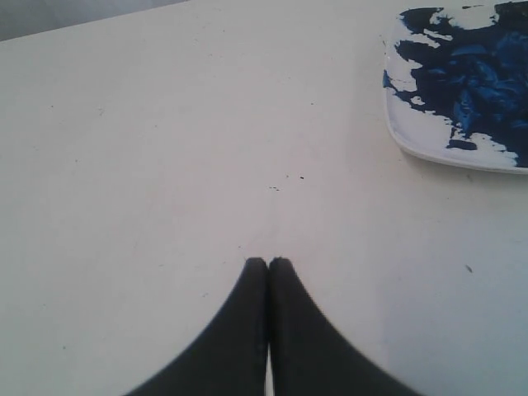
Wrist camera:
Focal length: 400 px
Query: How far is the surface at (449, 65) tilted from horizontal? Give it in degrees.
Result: 2
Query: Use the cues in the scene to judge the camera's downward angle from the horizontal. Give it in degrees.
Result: 46
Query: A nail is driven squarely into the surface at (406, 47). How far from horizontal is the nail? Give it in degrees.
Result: 67
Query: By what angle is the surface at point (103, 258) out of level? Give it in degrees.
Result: 0
